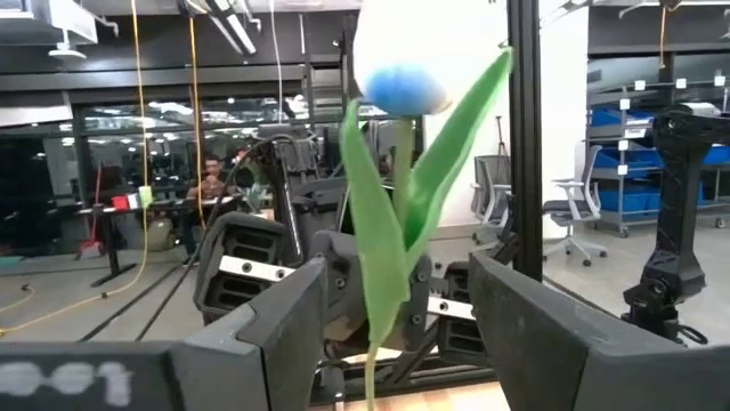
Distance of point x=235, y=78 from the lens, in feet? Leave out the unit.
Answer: 14.2
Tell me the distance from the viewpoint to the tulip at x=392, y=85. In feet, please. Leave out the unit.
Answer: 0.3
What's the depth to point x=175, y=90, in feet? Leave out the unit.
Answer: 14.1
